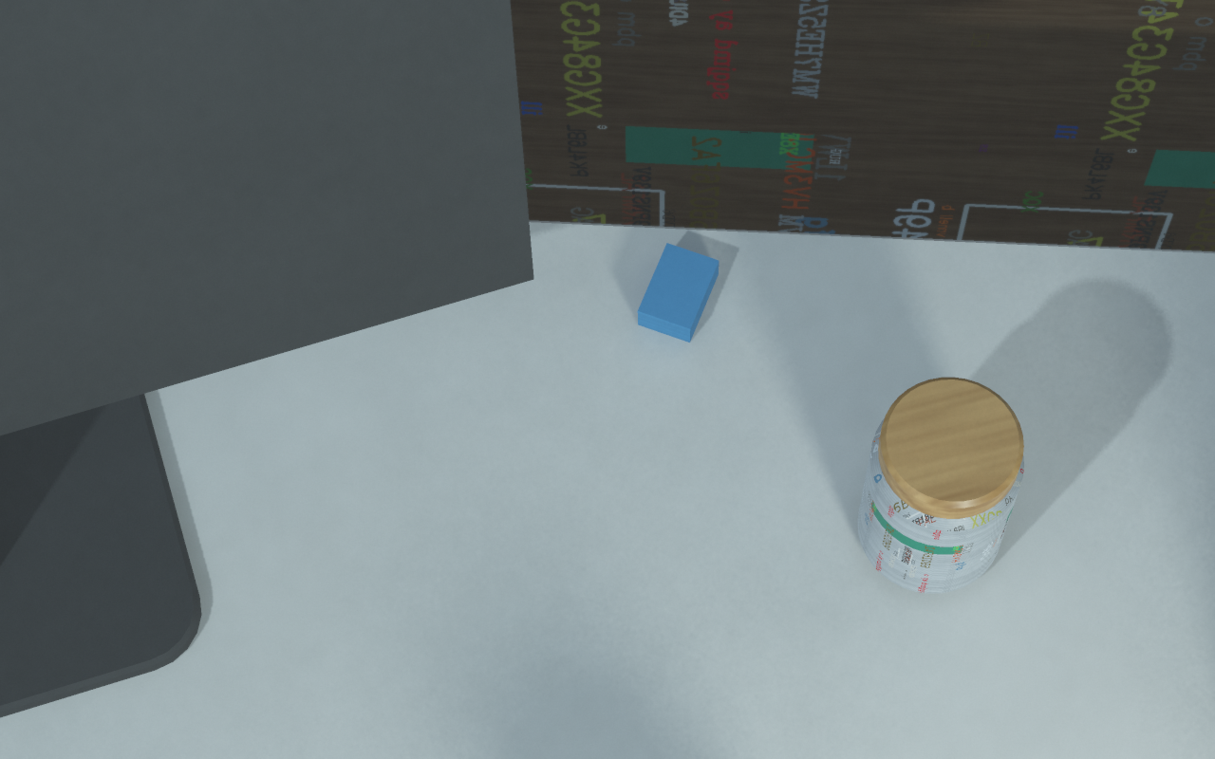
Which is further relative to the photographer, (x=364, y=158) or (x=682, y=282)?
(x=682, y=282)

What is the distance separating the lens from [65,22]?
31.74 inches

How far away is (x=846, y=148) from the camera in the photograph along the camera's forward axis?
1713 mm

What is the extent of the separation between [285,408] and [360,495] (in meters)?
0.053

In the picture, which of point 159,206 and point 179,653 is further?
point 179,653

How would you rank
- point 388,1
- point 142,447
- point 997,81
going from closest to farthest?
point 388,1
point 142,447
point 997,81

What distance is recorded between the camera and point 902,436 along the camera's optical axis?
1.019 m

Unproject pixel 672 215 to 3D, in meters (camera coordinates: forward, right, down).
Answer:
(1.811, 0.045, -0.113)

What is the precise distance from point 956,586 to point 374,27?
14.67 inches

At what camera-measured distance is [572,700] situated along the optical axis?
107.7cm

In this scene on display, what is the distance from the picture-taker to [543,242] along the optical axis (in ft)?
3.825

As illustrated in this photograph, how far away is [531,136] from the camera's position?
5.651ft

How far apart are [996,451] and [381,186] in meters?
0.260

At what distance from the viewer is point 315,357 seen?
3.753 ft

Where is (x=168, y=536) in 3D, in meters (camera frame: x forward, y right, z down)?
(1.099, -0.184, 0.066)

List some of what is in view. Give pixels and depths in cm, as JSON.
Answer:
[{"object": "jar", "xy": [941, 485], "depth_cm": 101.0}]

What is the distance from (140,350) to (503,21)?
220 mm

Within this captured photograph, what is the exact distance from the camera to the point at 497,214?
1.002 metres
